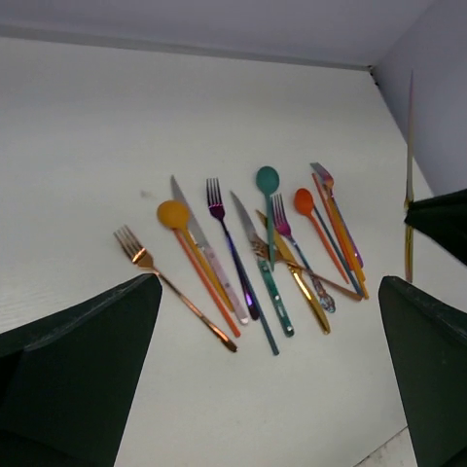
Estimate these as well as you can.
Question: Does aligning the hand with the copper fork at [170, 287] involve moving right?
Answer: No

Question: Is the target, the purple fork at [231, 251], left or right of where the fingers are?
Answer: Left

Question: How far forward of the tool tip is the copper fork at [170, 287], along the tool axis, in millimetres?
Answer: 175 millimeters

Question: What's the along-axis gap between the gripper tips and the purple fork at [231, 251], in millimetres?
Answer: 248 millimeters

